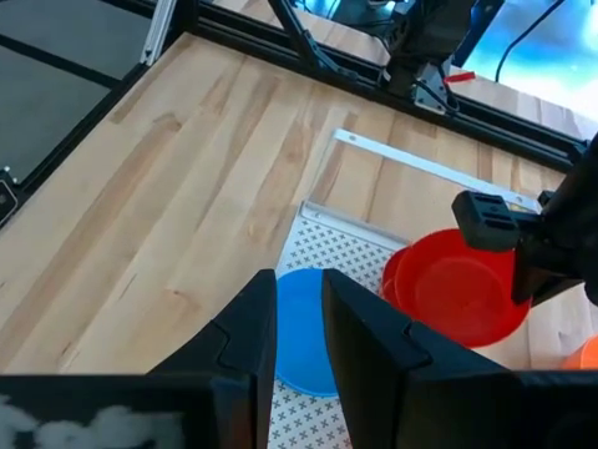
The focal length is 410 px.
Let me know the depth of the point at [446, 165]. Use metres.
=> about 0.620 metres
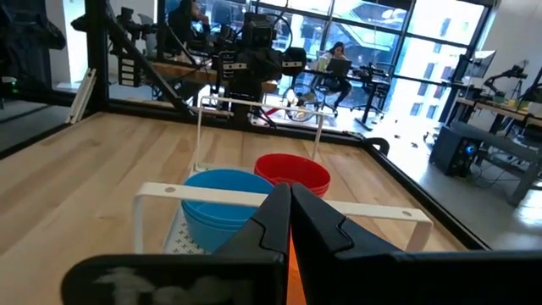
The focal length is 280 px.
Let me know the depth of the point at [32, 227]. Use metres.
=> about 0.307 metres
